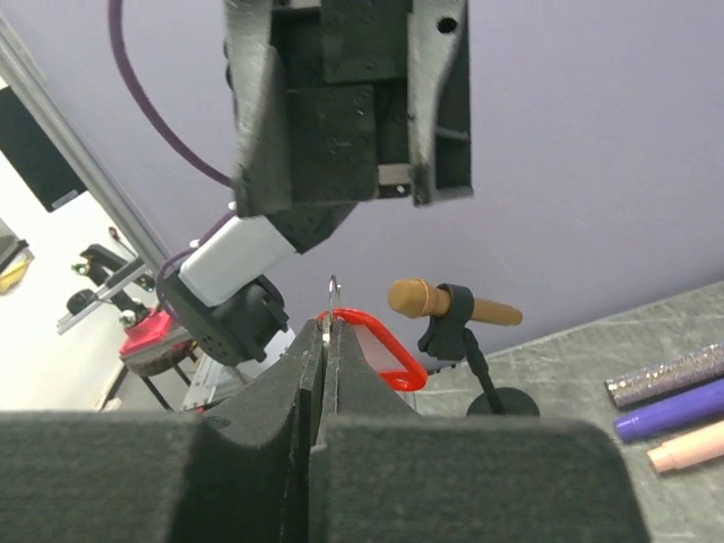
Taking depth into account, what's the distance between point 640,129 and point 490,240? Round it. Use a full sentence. A string stretched from point 640,129 to point 490,240 would measure 26 cm.
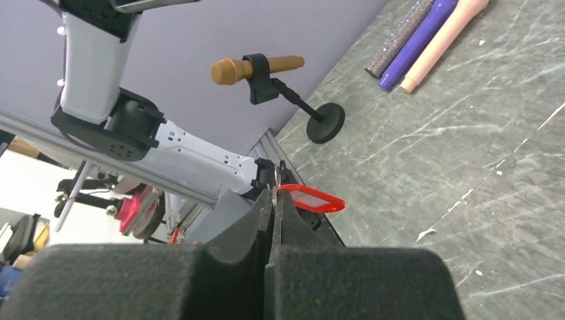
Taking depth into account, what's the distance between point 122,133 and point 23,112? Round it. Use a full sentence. A string stretched from point 122,133 to point 23,112 would measure 40 cm.
